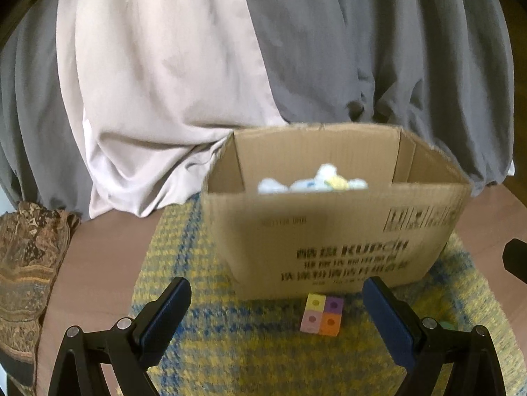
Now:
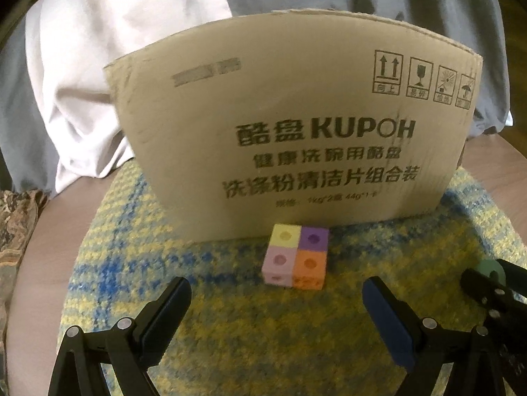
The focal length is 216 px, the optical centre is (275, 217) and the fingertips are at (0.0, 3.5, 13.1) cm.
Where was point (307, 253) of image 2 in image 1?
[329, 315]
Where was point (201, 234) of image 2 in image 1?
[255, 295]
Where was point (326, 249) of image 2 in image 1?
[341, 312]
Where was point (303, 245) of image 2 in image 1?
[327, 309]
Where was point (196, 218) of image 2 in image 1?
[255, 288]
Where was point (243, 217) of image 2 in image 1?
[288, 288]
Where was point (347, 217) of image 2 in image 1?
[356, 288]
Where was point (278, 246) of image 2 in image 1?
[311, 310]
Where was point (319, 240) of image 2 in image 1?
[337, 306]
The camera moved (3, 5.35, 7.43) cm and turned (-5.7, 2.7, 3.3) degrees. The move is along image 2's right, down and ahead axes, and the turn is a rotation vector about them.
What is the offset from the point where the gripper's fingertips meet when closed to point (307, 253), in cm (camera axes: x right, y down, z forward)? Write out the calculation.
In image 1: (329, 315)
Lens distortion: too large to triangulate
Depth by eye ≈ 13.7 cm
Right of the camera = (x − centre x) × depth / focal length = (307 − 275) × 13.7 / 216 = 2.0 cm
Down from the camera = (y − centre y) × depth / focal length = (253 − 217) × 13.7 / 216 = 2.3 cm
From the fingertips = (right, down, depth) − fingertips = (2.0, 2.3, 13.7) − (0.0, 3.5, 13.1) = (2.0, -1.2, 0.6) cm
Is that point where the fingertips would close? maybe
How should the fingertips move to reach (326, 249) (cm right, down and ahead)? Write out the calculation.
In image 1: (341, 312)
Lens distortion: too large to triangulate
Depth by eye ≈ 13.8 cm
Right of the camera = (x − centre x) × depth / focal length = (326 − 275) × 13.8 / 216 = 3.3 cm
Down from the camera = (y − centre y) × depth / focal length = (249 − 217) × 13.8 / 216 = 2.0 cm
From the fingertips = (right, down, depth) − fingertips = (3.3, 2.0, 13.8) − (0.0, 3.5, 13.1) = (3.3, -1.5, 0.7) cm
Is that point where the fingertips would close? maybe
